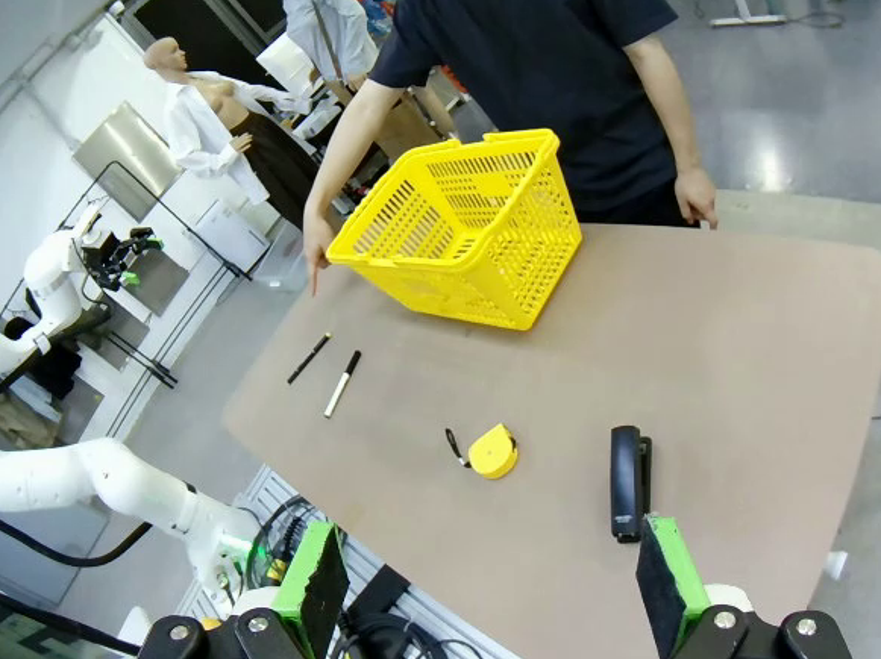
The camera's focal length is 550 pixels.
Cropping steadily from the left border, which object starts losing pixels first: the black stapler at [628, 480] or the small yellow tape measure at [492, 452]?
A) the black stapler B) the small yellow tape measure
B) the small yellow tape measure
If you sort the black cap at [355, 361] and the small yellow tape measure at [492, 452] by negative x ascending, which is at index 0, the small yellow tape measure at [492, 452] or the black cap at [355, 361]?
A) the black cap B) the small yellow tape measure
B) the small yellow tape measure
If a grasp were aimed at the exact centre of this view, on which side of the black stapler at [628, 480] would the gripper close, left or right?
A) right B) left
B) left
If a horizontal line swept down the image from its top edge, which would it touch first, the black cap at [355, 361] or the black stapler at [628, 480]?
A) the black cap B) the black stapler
A) the black cap
